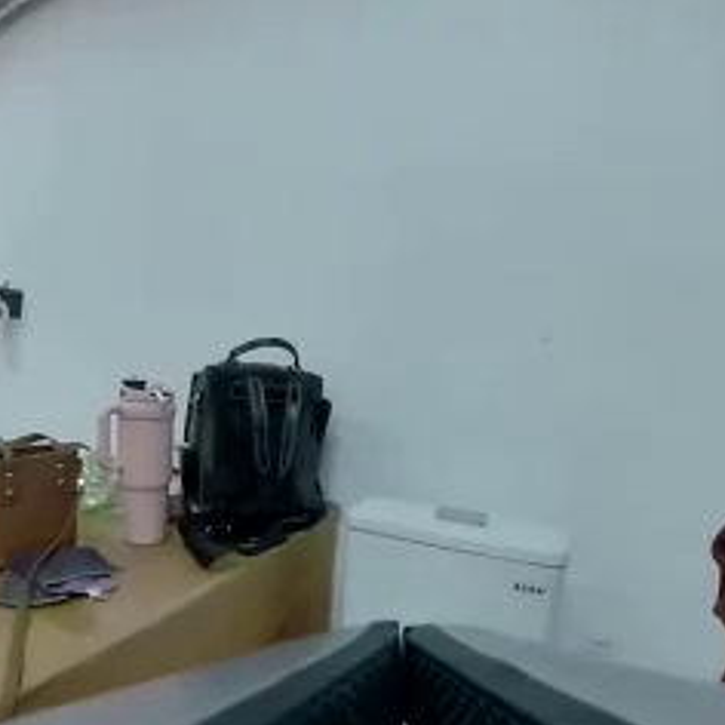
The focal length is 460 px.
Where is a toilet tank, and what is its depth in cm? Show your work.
Pixel: (410, 560)
Edge pixels: (337, 558), (561, 578)
Size in the image = sqrt((561 - 337)**2 + (578 - 558)**2) = 225 px
Real size ~ 36.3 cm
Distance from the camera = focal length * real size / size in the image = 460 * 36.3 / 225 = 74.2 cm
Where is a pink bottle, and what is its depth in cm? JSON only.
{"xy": [136, 431], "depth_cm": 65.9}
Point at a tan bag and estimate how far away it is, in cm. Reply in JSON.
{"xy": [13, 489], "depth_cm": 52.5}
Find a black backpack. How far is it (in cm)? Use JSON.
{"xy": [253, 453], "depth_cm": 77.0}
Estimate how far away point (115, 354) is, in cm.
116.3
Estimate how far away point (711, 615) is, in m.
0.774
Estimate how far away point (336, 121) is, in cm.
96.1
